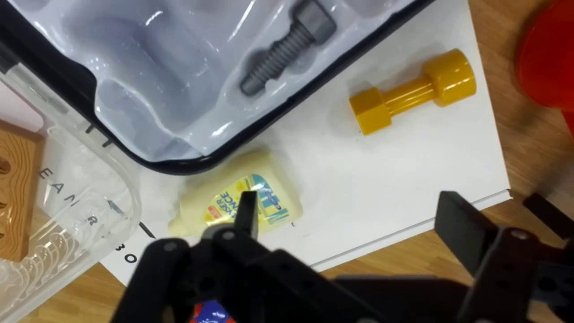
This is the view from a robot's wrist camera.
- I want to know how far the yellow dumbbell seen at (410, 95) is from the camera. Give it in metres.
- Approximately 0.198 metres
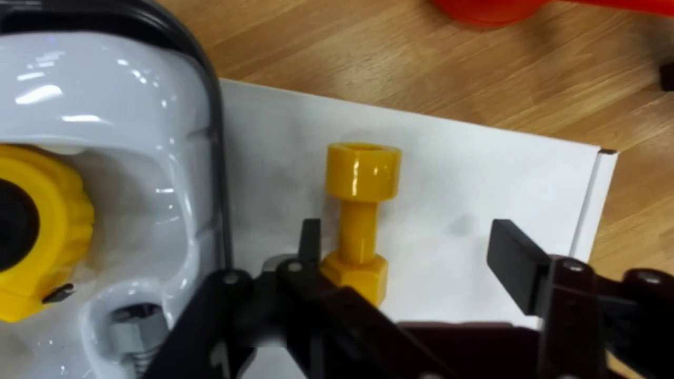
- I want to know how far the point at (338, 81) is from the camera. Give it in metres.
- Approximately 0.267 metres
